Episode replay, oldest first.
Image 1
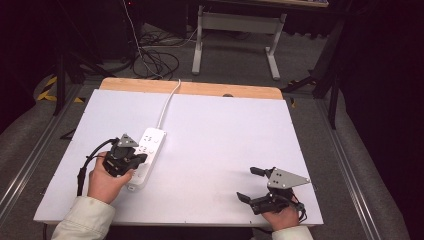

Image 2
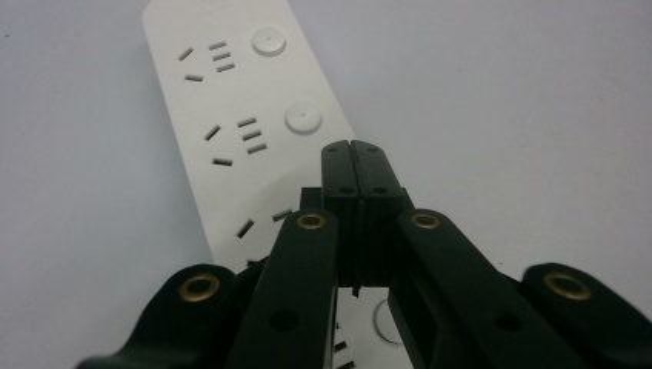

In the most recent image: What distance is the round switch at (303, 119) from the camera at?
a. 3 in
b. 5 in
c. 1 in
b.
